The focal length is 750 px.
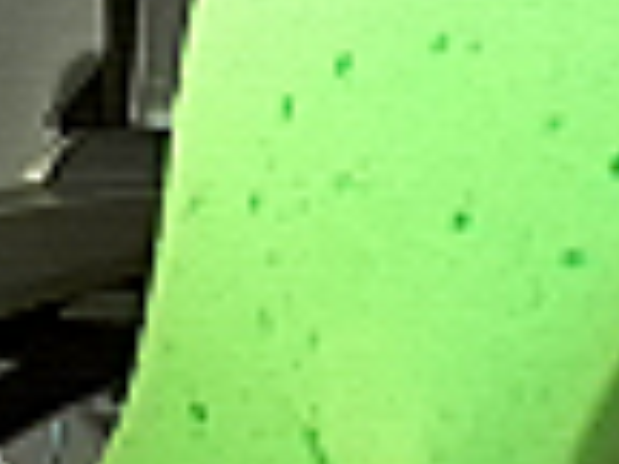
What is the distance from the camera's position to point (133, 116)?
522 millimetres

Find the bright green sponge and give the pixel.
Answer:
[528,184]

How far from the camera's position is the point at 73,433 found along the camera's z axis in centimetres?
50.4

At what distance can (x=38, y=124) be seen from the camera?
525mm

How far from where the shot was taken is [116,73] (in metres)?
0.51

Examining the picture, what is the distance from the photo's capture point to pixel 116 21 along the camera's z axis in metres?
0.51

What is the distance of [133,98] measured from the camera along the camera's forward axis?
1.706 feet

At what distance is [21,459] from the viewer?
531 millimetres

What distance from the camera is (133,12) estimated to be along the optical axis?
52.3cm
